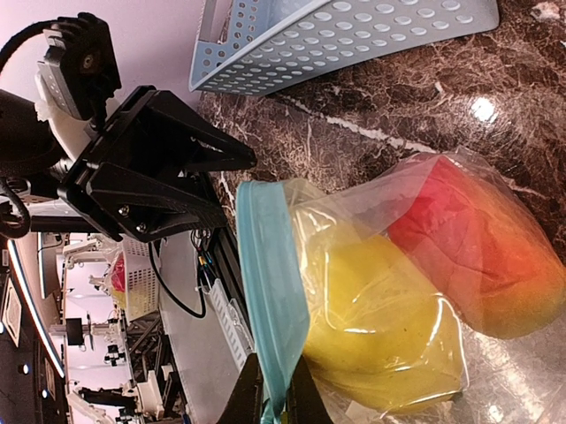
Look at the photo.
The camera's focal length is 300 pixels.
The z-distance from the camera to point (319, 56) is 19.5 centimetres.
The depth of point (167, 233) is 18.6 centimetres.
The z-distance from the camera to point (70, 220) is 62.4 centimetres.
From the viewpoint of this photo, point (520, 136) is 11.2 centimetres away.
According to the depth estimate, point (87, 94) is 12.8 centimetres from the camera.
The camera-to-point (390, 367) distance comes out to 9.4 centimetres.
